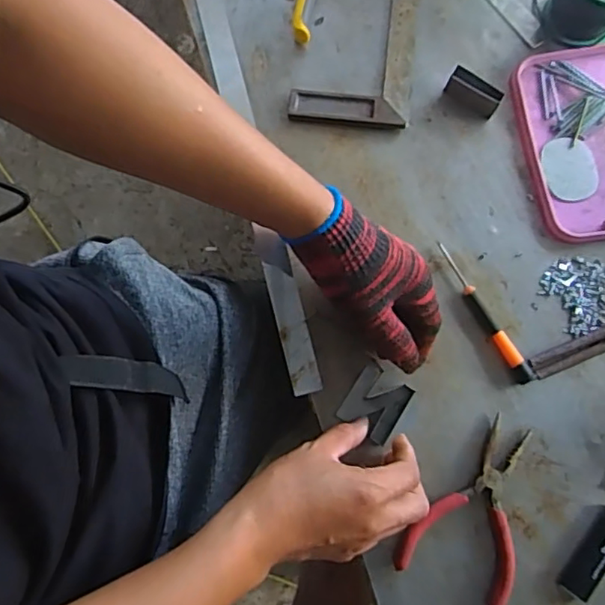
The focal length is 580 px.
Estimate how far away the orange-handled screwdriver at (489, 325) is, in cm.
51.0
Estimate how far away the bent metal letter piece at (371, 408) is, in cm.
49.3
